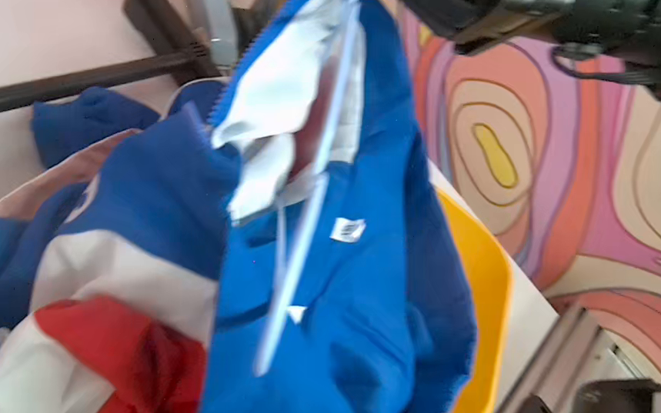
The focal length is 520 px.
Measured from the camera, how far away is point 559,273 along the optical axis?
2.567 feet

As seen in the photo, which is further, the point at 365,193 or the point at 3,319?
the point at 365,193

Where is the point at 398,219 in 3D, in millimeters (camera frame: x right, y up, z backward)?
(37, -9, -327)

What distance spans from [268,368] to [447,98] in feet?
2.196

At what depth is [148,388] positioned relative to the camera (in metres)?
0.205

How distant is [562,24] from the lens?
294 millimetres

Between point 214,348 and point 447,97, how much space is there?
26.72 inches

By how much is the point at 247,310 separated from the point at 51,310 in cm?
8.3

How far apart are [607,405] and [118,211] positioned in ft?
1.383

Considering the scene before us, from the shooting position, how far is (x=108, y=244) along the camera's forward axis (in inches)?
8.36

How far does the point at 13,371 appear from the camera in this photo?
7.18 inches

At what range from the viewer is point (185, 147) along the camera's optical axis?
20.9 cm

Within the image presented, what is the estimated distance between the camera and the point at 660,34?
302mm

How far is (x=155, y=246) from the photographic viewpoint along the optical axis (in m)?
0.210

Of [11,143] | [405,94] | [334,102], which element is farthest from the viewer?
[11,143]

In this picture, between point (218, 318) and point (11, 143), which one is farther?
point (11, 143)

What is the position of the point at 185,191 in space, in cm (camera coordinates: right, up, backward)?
(-6.2, 0.5, -20.9)

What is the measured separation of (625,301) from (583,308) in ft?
0.160

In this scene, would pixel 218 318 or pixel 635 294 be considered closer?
pixel 218 318

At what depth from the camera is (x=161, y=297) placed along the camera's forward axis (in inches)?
8.24

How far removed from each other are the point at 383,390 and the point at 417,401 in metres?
0.050

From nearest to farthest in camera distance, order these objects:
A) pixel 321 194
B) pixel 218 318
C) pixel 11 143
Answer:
pixel 218 318 → pixel 321 194 → pixel 11 143

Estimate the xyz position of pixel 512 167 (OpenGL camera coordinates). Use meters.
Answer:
(0.237, 0.046, -0.771)
